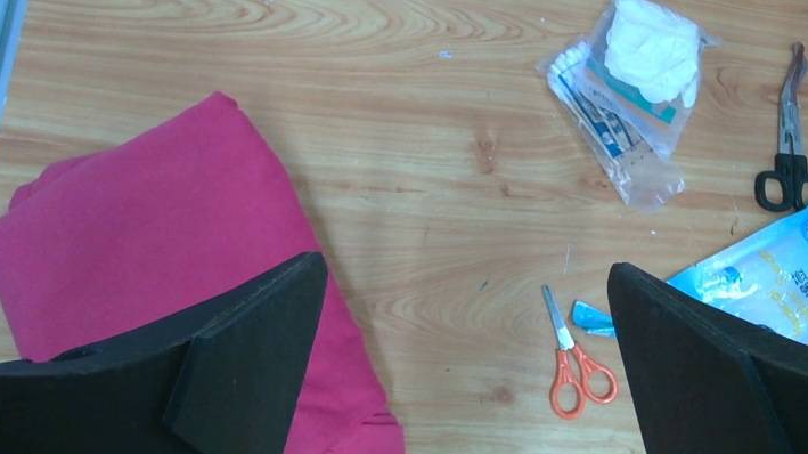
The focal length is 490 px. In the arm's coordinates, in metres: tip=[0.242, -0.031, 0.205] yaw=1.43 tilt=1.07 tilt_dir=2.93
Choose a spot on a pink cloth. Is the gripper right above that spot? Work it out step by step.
Pink cloth: pixel (151, 221)
Spot straight below the gripper: (429, 285)
Offset right in the image ≈ -0.159 m
Offset up in the image ≈ 0.028 m
Image right, in the arm's axes = (cos(yaw), sin(yaw)) = (cos(1.43), sin(1.43)) = (0.140, 0.990)
Image up, in the arm's axes = (-sin(yaw), cos(yaw)) = (-0.990, 0.140)
Move = offset right × image right + offset up × image up = -0.159 × (0.140, 0.990) + 0.028 × (-0.990, 0.140) = (-0.050, -0.153) m
New position = tip + move = (0.242, -0.031) + (-0.050, -0.153) = (0.192, -0.184) m
Length of the move = √((-0.050)² + (-0.153)²) = 0.161 m
Lined up (within 0.02 m)? 0.161 ≥ 0.02, so no
